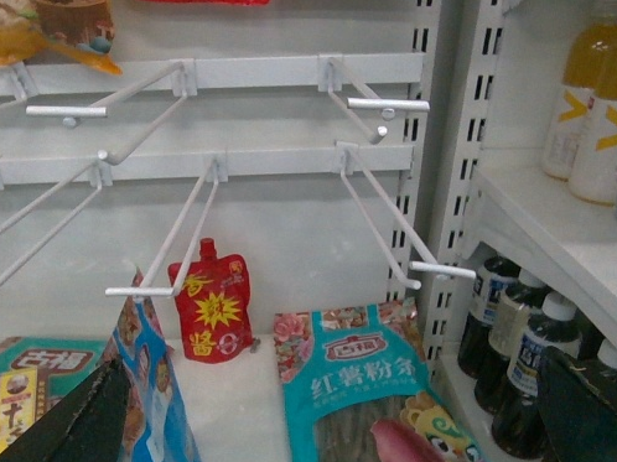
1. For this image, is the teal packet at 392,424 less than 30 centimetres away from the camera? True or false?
False
